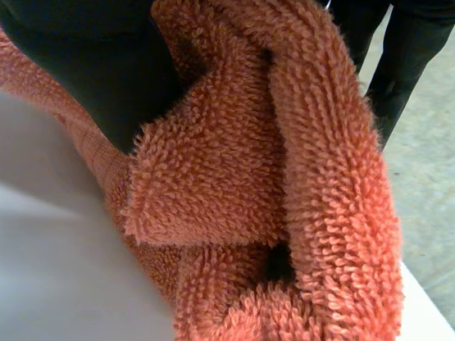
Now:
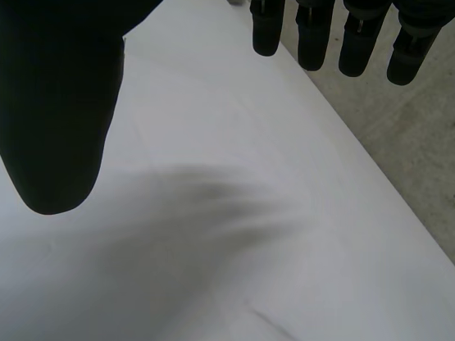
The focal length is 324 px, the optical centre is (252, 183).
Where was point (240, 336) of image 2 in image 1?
out of view
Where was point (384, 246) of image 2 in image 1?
out of view
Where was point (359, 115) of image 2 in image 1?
[425, 262]
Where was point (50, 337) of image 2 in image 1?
out of view
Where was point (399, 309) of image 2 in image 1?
out of view
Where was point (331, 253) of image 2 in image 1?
out of view
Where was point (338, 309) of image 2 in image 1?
out of view
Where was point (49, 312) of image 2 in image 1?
out of view
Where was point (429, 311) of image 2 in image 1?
out of view
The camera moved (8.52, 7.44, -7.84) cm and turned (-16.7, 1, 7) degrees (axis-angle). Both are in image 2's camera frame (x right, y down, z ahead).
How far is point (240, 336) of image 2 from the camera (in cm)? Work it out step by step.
Same point in image 1: out of view, so can't triangulate
Depth ≈ 18.9 cm
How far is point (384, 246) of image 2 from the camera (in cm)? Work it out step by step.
Same point in image 1: out of view, so can't triangulate
Depth ≈ 41.0 cm
